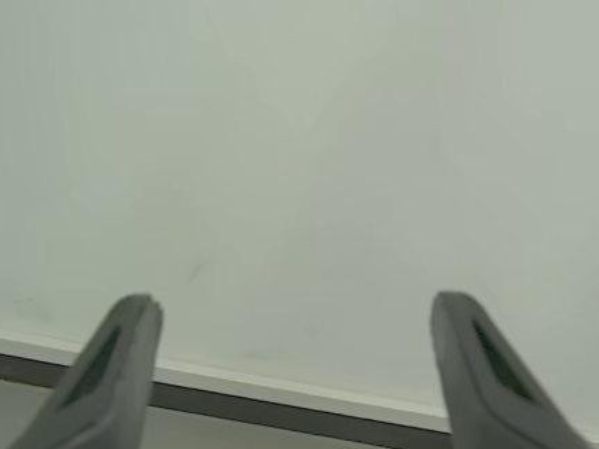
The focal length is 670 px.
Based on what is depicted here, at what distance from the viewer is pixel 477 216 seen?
65.7 centimetres

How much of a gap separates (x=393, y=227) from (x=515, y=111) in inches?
6.09

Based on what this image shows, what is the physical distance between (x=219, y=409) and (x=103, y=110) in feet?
1.209

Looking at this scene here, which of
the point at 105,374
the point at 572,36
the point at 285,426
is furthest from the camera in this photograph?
the point at 285,426

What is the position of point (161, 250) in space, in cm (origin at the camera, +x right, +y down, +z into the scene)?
(-14.3, 2.7, 69.1)

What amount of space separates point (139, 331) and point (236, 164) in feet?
1.816

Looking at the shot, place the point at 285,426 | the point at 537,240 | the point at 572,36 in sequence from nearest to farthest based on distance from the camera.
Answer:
1. the point at 572,36
2. the point at 537,240
3. the point at 285,426

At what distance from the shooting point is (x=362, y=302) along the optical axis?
0.709 meters

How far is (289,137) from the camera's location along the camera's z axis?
0.628 metres

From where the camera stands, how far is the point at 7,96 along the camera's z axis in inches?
24.49

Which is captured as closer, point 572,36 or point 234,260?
point 572,36

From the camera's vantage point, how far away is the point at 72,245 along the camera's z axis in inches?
27.26

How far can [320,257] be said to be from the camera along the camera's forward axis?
68.6 cm

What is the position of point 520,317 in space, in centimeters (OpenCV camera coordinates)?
(23.0, 9.8, 70.7)

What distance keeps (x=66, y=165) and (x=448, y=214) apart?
14.73 inches

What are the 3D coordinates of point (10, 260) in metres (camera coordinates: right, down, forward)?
(-0.309, 0.038, 0.704)

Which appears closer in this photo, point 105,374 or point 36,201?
point 105,374

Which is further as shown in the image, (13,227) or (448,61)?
(13,227)

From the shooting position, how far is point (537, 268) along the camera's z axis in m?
0.680

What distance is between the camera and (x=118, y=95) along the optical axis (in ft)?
2.022

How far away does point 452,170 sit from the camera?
637 mm

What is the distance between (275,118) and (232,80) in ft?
0.169

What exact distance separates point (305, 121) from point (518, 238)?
239 mm
